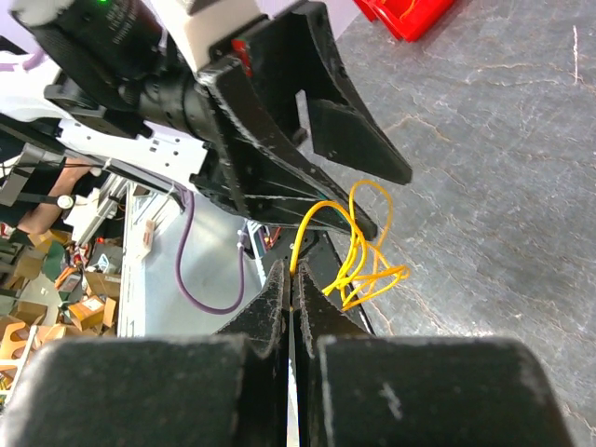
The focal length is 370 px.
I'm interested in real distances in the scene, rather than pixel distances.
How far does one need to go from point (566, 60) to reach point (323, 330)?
0.402 metres

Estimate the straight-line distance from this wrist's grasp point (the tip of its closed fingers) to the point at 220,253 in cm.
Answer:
51.7

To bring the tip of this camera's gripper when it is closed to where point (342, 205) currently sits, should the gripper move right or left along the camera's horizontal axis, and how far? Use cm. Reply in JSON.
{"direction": "right", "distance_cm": 2.7}

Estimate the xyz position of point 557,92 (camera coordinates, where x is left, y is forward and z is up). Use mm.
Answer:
(-243, 335, 123)

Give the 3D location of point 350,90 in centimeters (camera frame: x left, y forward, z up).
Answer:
(-3.4, 22.7, 8.3)

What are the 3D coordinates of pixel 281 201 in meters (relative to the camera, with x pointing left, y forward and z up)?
(0.009, 0.227, 0.014)

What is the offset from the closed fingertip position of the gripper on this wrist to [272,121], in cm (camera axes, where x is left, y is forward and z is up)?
(1.0, 3.8, 7.1)

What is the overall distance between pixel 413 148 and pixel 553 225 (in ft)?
0.578

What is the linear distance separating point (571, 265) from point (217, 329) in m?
0.306

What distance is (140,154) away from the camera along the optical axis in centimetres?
45.5

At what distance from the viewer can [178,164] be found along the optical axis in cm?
45.3

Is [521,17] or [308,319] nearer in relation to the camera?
[308,319]

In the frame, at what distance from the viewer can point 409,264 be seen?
0.380 meters

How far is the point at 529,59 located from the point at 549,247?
7.99 inches

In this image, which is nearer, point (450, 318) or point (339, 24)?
point (450, 318)

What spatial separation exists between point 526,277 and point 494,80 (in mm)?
218

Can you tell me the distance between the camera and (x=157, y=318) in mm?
721

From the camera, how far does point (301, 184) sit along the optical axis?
206mm

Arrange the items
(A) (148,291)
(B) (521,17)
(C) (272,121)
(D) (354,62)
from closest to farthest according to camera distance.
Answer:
1. (C) (272,121)
2. (B) (521,17)
3. (D) (354,62)
4. (A) (148,291)

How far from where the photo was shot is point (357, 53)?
1.902 feet

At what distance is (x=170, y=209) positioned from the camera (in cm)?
87.4

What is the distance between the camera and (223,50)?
18.2cm

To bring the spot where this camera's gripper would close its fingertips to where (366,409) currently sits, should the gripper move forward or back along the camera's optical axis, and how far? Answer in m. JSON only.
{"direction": "back", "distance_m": 0.114}

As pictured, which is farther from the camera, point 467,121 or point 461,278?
point 467,121

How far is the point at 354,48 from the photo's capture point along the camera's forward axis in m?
0.591

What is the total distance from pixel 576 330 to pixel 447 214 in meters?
0.146

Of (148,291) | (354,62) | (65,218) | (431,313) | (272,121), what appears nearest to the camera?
(272,121)
